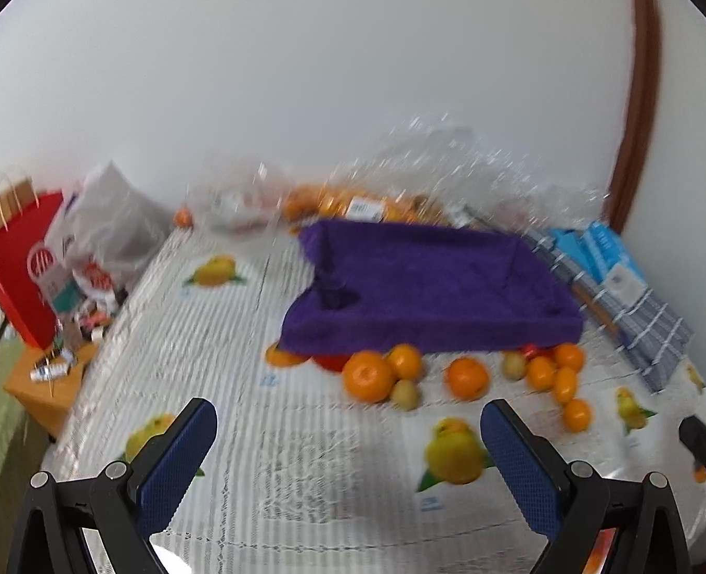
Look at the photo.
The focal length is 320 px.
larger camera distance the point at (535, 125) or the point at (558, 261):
point at (535, 125)
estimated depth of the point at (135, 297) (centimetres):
34
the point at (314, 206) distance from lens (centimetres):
53
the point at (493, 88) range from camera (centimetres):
48
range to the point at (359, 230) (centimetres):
45
